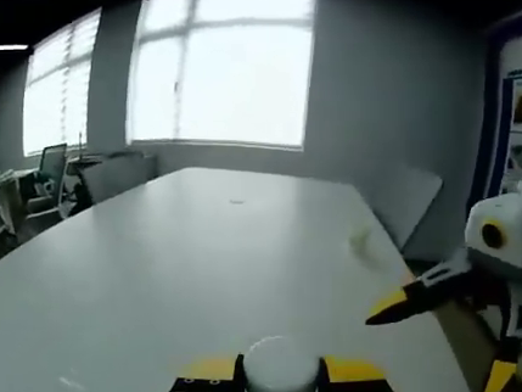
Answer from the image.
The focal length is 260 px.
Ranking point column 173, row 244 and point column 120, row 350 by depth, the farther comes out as point column 173, row 244.
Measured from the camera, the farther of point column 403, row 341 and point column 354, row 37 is point column 354, row 37.
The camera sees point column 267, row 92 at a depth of 6.2 feet.
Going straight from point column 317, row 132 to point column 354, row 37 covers 2.7 feet.
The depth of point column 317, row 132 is 6.1 feet.
